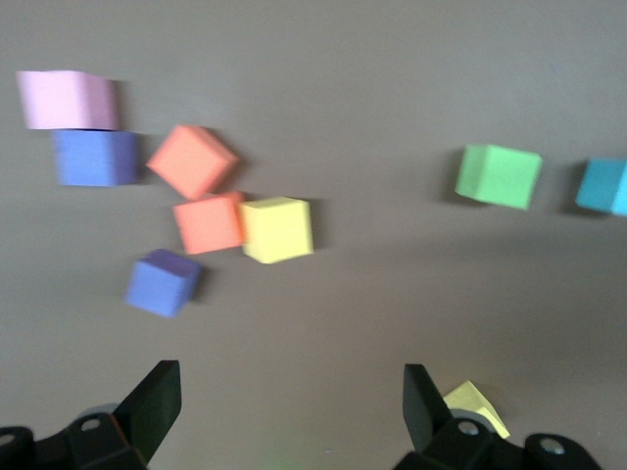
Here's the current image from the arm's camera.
You point straight at the yellow block at (277, 222) after moving 3.4 centimeters to the left and 5.7 centimeters up.
The axial distance from the jaws to the yellow block at (277, 222) is 26.9 centimeters.
The lateral correction needed for the pink block at (60, 98) is to the left.
Horizontally, the orange block at (210, 222) is offset from the gripper to the left.
From the fingertips, the distance to the green block at (497, 175) comes to 35.9 centimeters.
